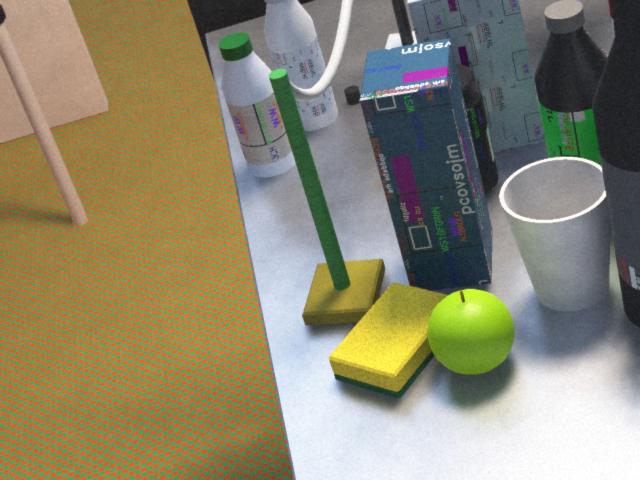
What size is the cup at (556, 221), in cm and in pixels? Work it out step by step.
Physical size ≈ 11.9 cm
Opposite edges: (547, 159), (570, 310)
Size in the image = √((570 - 547)² + (310 - 159)²) = 153 px
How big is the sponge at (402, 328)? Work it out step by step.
Physical size ≈ 9.8 cm
Opposite edges: (358, 385), (432, 292)
Size in the image = √((432 - 358)² + (385 - 292)²) = 119 px
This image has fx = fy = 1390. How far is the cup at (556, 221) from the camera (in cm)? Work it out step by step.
Depth = focal length · physical size / size in the image = 1390 · 11.9 / 153 = 108.1 cm
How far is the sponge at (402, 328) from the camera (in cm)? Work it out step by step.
Depth = focal length · physical size / size in the image = 1390 · 9.8 / 119 = 114.5 cm
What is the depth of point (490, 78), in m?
1.247
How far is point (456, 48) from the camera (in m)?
1.229
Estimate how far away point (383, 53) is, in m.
1.096
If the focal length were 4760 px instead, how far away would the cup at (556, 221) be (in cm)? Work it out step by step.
Depth = focal length · physical size / size in the image = 4760 · 11.9 / 153 = 370.2 cm
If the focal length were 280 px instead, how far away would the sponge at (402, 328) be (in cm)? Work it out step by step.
Depth = focal length · physical size / size in the image = 280 · 9.8 / 119 = 23.1 cm
